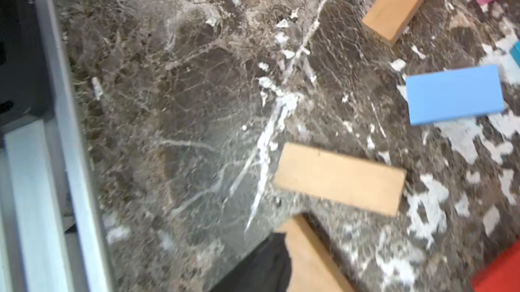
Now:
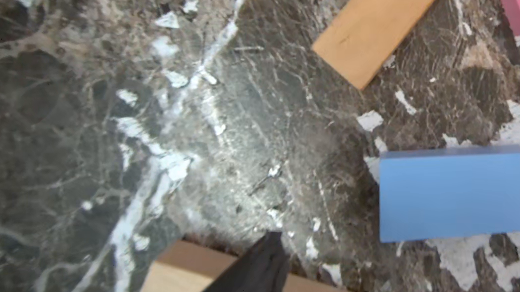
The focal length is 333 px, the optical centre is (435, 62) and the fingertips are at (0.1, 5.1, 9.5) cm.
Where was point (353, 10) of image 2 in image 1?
out of view
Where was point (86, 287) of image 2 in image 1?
[245, 174]
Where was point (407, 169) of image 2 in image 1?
[422, 80]
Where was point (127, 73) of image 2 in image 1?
[263, 53]
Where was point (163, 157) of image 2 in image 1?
[283, 97]
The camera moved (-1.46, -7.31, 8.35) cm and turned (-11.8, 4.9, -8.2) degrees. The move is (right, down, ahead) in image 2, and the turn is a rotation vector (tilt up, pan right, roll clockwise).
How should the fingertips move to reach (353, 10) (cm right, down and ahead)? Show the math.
Match in image 1: out of view, so can't triangulate
Depth by eye ≈ 12.6 cm
Right of the camera ≈ -3.1 cm
Down from the camera ≈ -1.8 cm
Offset = (right, down, depth) - fingertips = (-3.1, -1.8, 12.6) - (0.1, 5.1, 9.5) = (-3.2, -6.9, 3.1) cm
Between the fingers? no
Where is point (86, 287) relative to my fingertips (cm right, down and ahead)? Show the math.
Match in image 1: (245, 174)
Lens distortion: small
With the camera's turn undone = (245, 174) rotated by (11.8, -4.9, 8.2) degrees = (204, 76)
Parallax in y = 76 - 287 = -211 px
Pixels from centre = 76 - 62 = 14 px
Depth = (focal length × move down - pixels from centre × move ahead) / parallax = (333 × (-7.31) - 14 × 8.35) / (-211) = (-2434.23 - 116.9) / (-211) = -2551.13 / (-211) = 12.1 cm
Right of the camera ≈ -12.7 cm
Down from the camera ≈ 7.7 cm
Offset = (right, down, depth) - fingertips = (-12.7, 7.7, 12.1) - (0.1, 5.1, 9.5) = (-12.8, 2.6, 2.6) cm
Between the fingers? no
